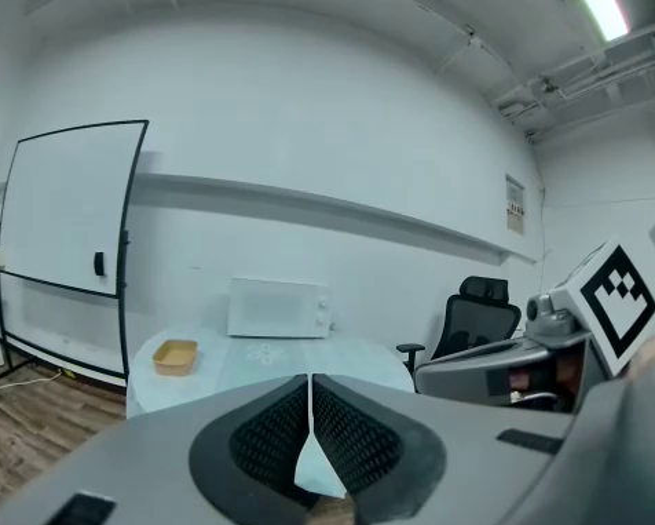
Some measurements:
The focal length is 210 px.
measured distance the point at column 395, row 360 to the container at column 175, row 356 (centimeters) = 82.4
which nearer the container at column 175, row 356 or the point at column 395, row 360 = container at column 175, row 356
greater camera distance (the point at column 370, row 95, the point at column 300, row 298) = point at column 370, row 95
